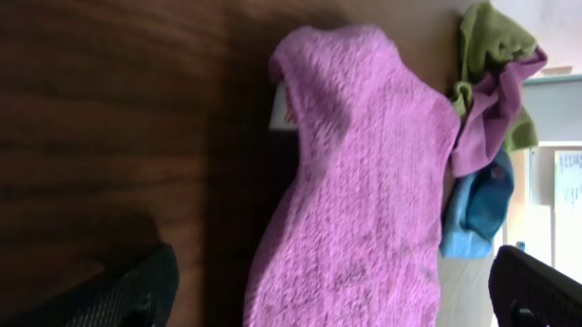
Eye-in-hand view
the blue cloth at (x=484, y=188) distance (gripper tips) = 43.8 cm
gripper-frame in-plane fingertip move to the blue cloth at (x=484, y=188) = 21.3 cm right; 19.7 cm down
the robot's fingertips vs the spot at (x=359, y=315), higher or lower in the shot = higher
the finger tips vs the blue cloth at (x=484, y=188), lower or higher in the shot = lower
